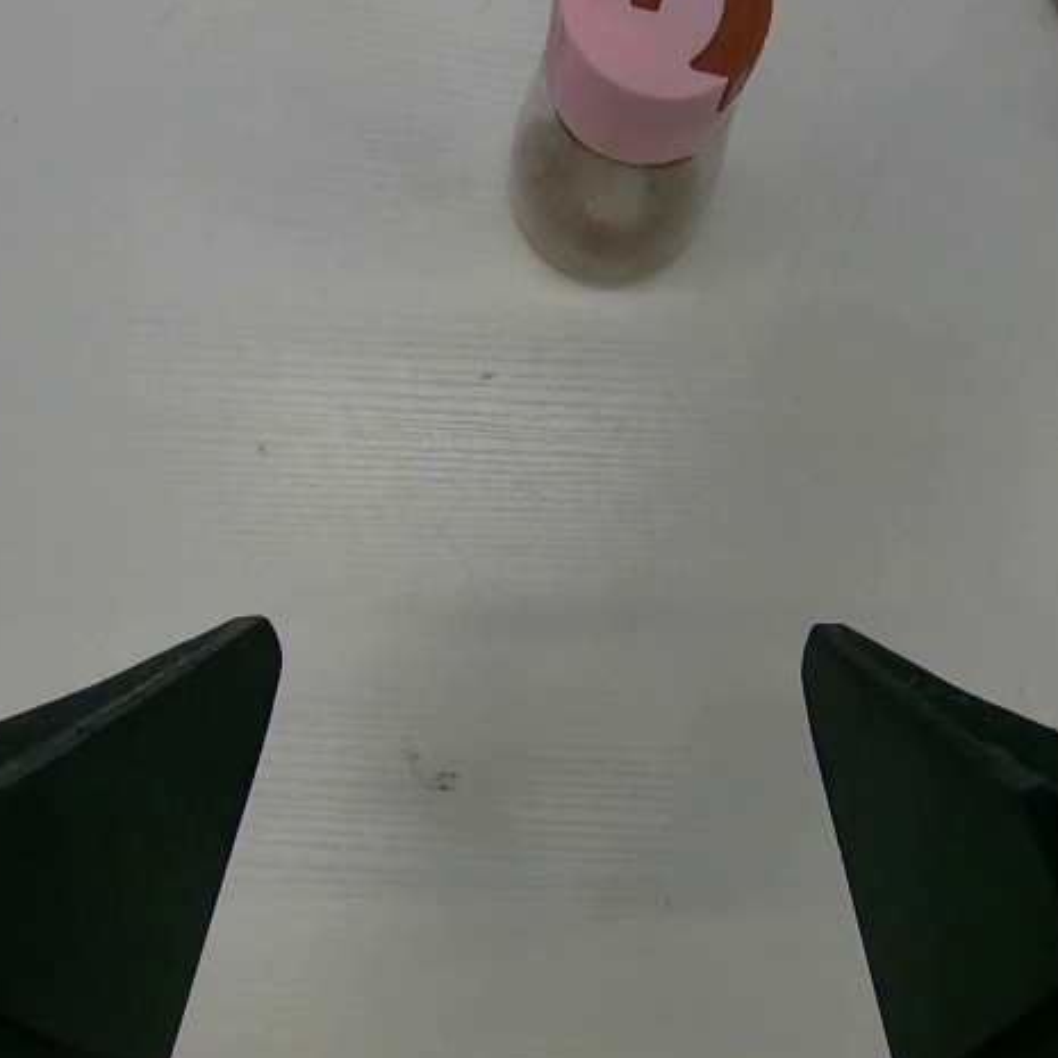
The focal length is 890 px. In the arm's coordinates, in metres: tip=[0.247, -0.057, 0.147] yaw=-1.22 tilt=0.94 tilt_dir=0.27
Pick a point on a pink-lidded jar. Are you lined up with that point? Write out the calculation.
Pink-lidded jar: at (642, 103)
Spot straight below the gripper: (508, 613)
Error right in the picture ~ 0.023 m
Error up in the picture ~ 0.110 m
Picture right, in the arm's axes = (cos(yaw), sin(yaw)) = (cos(-1.22), sin(-1.22)) = (0.344, -0.939)
Picture up, in the arm's axes = (-sin(yaw), cos(yaw)) = (0.939, 0.344)
Move = error right * picture right + error up * picture up = 0.023 * (0.344, -0.939) + 0.110 * (0.939, 0.344) = (0.111, 0.016) m
Target = tip + move = (0.247, -0.057) + (0.111, 0.016) = (0.358, -0.041) m
Length of the move = sqrt(0.111**2 + 0.016**2) = 0.112 m
Lined up (within 0.02 m)? 0.112 >= 0.02, so no
